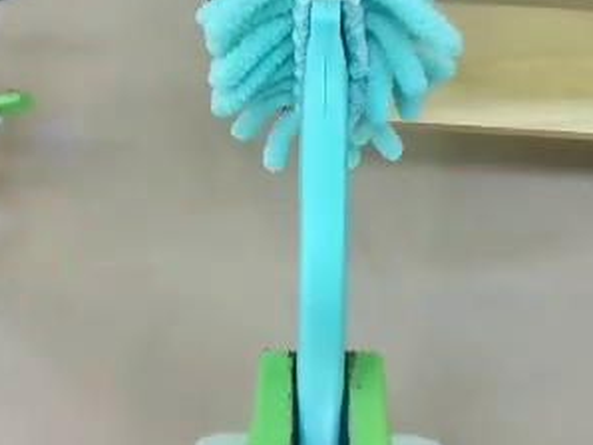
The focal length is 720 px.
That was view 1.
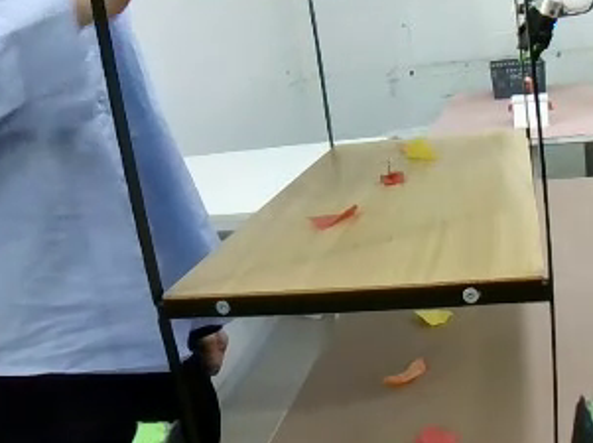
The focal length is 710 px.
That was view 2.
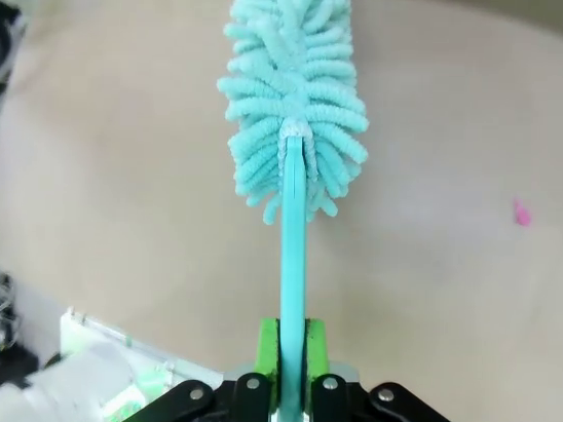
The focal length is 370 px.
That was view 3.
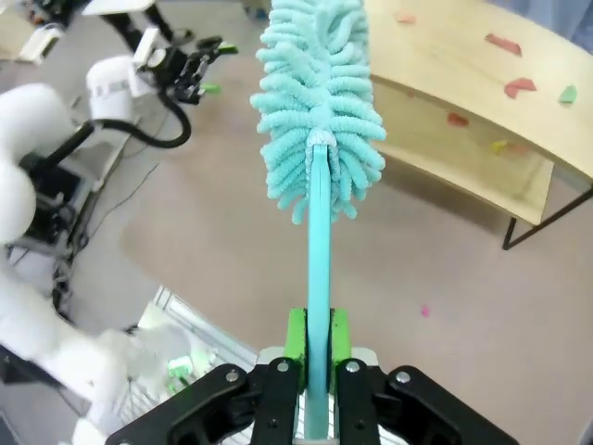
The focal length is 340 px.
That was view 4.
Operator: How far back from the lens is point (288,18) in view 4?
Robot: 15.4 centimeters or so.
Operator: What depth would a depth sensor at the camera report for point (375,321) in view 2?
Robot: Close to 68.4 centimeters.
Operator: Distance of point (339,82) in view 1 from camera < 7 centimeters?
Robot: Nope
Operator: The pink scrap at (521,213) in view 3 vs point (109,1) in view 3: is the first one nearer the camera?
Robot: Yep
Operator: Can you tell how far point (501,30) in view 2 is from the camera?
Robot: Looks like 331.6 centimeters.
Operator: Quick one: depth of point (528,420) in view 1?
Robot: Maybe 55.6 centimeters.
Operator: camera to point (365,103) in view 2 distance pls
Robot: I'd say 357.6 centimeters.
